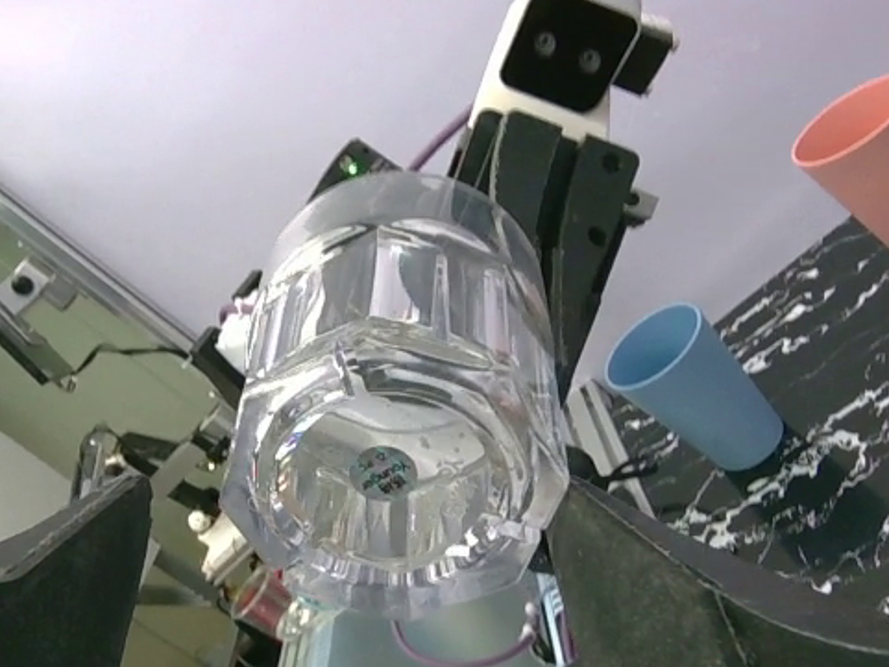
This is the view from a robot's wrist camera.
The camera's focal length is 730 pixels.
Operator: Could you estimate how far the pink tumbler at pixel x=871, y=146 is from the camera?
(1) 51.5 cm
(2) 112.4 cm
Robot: 1
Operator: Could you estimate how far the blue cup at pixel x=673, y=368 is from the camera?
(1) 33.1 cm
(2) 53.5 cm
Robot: 2
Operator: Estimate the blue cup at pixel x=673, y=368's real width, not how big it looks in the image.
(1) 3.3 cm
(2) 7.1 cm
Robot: 2
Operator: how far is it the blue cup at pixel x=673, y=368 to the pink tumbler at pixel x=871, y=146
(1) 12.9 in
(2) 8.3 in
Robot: 2
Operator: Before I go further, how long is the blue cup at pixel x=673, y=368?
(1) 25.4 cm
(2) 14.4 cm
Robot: 2
